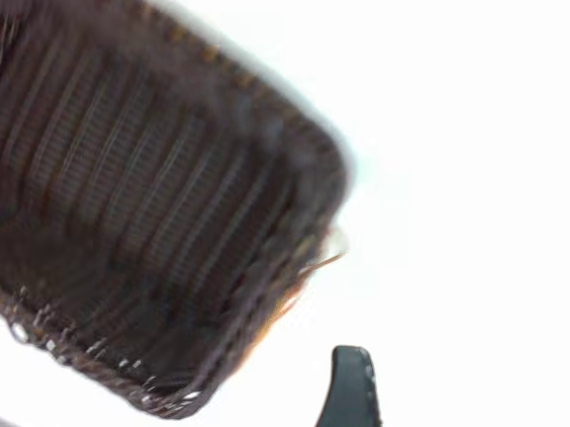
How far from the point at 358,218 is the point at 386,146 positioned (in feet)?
0.206

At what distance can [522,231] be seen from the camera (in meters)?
0.492

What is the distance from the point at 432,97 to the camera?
482 millimetres

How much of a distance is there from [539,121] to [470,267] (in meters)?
0.128

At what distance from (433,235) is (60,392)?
1.144ft

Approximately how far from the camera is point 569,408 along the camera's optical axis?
1.654 ft

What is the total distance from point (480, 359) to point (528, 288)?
2.80 inches

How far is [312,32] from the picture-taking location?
46.5 centimetres

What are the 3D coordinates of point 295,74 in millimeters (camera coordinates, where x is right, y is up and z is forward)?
(8, 108, 468)

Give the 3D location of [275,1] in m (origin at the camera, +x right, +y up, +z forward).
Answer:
(-0.007, 0.161, 0.460)

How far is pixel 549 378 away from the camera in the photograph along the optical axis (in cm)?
50.3

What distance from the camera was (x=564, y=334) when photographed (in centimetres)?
49.8

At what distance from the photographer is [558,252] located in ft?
1.613

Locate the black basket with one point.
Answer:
(145,199)

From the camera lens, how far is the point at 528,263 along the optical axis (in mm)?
493
